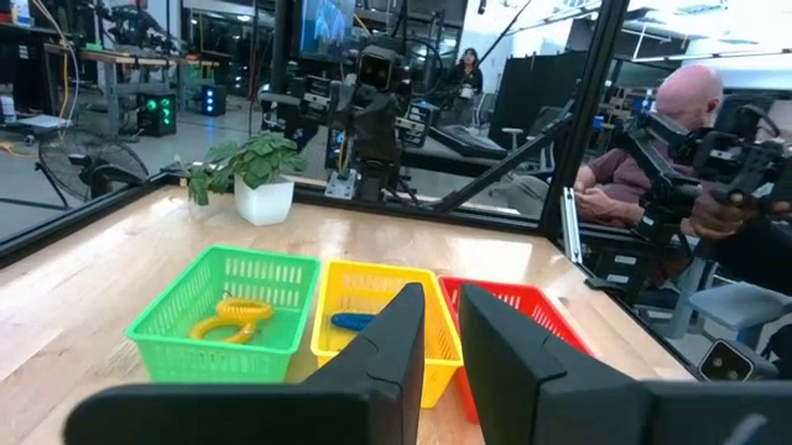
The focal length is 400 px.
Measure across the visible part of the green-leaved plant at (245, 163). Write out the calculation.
Physical size ≈ 17.3 cm
Edge pixels: (188, 182), (296, 147)
Apparent size = √((296 − 188)² + (182 − 147)²) = 114 px
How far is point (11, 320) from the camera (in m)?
0.335
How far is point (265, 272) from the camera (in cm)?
40.4
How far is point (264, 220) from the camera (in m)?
0.605
